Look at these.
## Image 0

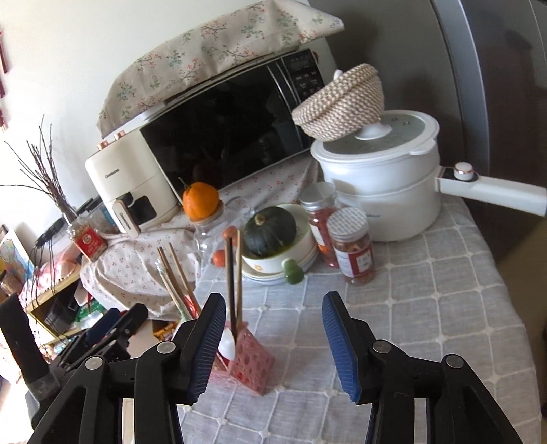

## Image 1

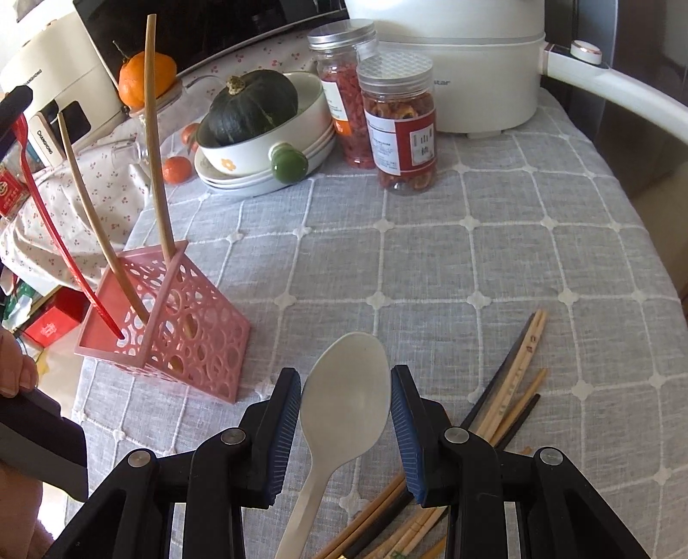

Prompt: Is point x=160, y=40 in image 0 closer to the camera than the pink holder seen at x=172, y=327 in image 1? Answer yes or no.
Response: No

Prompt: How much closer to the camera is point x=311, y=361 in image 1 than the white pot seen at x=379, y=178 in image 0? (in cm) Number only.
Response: 12.4

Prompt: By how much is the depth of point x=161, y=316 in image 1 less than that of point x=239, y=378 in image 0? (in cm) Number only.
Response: 11.7

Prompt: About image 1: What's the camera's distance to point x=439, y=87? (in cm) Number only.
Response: 24.6

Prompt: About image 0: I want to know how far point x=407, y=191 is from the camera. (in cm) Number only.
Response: 34.4

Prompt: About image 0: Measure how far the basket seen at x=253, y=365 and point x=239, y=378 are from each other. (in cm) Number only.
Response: 3.6

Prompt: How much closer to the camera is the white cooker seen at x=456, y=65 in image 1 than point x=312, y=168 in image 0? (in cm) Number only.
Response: 45.7

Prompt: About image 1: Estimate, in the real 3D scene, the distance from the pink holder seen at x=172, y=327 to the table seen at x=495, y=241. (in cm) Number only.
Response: 23.7

